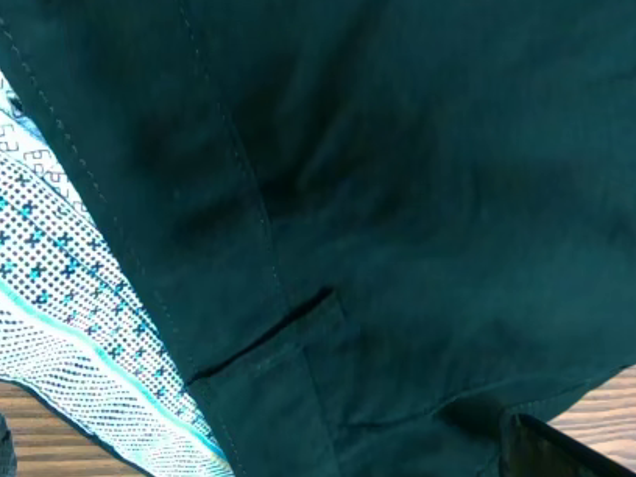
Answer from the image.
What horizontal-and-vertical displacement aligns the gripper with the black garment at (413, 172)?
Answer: 1.8 inches right, then 1.1 inches up.
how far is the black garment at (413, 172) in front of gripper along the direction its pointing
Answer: 3.1 inches.
